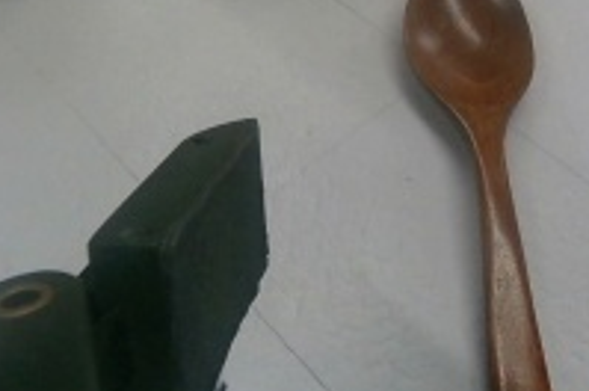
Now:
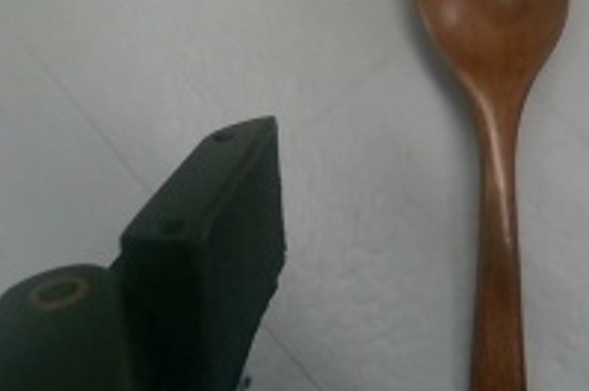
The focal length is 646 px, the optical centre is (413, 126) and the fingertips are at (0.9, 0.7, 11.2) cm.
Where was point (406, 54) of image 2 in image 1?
[402, 105]
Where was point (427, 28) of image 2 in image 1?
[418, 75]
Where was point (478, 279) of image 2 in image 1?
[484, 280]
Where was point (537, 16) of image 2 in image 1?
[510, 58]
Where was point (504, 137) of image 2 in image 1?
[494, 151]
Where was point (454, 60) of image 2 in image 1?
[441, 93]
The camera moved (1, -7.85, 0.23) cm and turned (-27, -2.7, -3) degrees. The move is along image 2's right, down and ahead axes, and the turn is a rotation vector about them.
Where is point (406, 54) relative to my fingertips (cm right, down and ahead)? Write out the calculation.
Same point in image 1: (402, 105)
Lens distortion: small
Corrected for the turn = (402, 105) rotated by (27, 2.7, 3) degrees = (444, -230)
Shift in y = -230 − 54 = -284 px
Pixels from centre = -230 − 126 = -356 px
Depth = (focal length × move down − pixels from centre × move ahead) / shift = (646 × (-7.85) − (-356) × 0.23) / (-284) = (-5071.1 − (-81.88)) / (-284) = -4989.22 / (-284) = 17.6 cm
Right of the camera = (x − centre x) × depth / focal length = (406 − 413) × 17.6 / 646 = -0.2 cm
Down from the camera = (y − centre y) × depth / focal length = (54 − 126) × 17.6 / 646 = -2.0 cm
From the fingertips = (right, down, depth) − fingertips = (-0.2, -2.0, 17.6) − (0.9, 0.7, 11.2) = (-1.1, -2.7, 6.4) cm
Between the fingers? no
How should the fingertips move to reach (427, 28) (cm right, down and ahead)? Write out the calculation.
Same point in image 1: (418, 75)
Lens distortion: small
Corrected for the turn = (418, 75) rotated by (27, 2.7, 3) degrees = (465, -269)
Shift in y = -269 − 28 = -297 px
Pixels from centre = -269 − 126 = -395 px
Depth = (focal length × move down − pixels from centre × move ahead) / shift = (646 × (-7.85) − (-395) × 0.23) / (-297) = (-5071.1 − (-90.85)) / (-297) = -4980.25 / (-297) = 16.8 cm
Right of the camera = (x − centre x) × depth / focal length = (427 − 413) × 16.8 / 646 = 0.4 cm
Down from the camera = (y − centre y) × depth / focal length = (28 − 126) × 16.8 / 646 = -2.5 cm
From the fingertips = (right, down, depth) − fingertips = (0.4, -2.5, 16.8) − (0.9, 0.7, 11.2) = (-0.5, -3.2, 5.6) cm
Between the fingers? no
